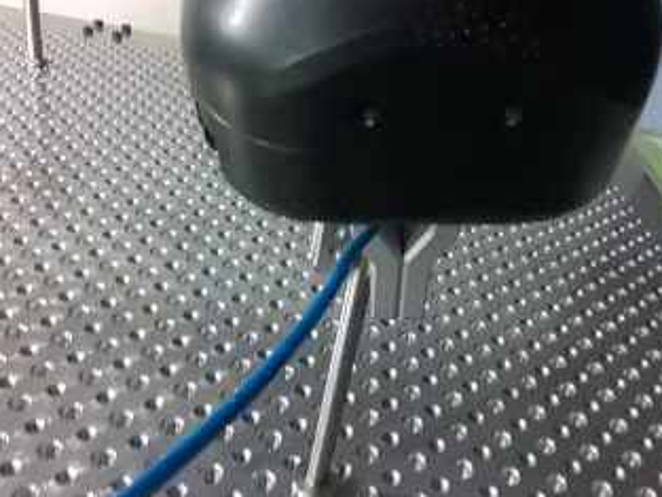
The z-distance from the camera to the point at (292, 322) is 33.2 cm.
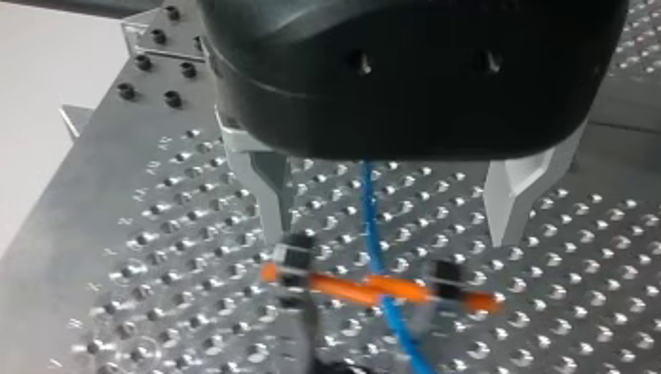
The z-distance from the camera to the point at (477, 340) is 26.9 cm.
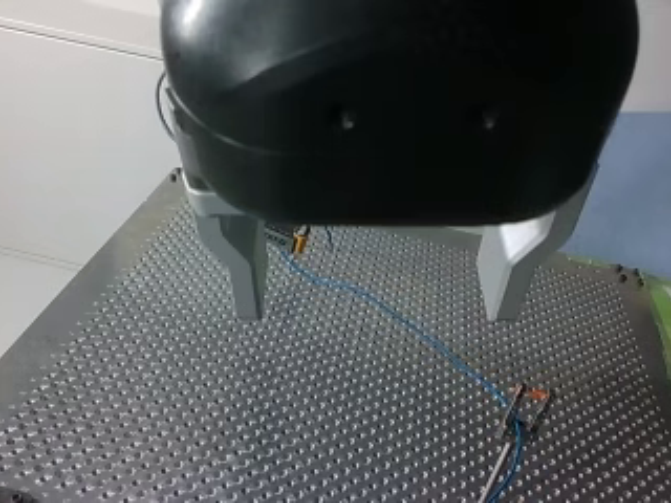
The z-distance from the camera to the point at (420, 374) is 78.2 cm.
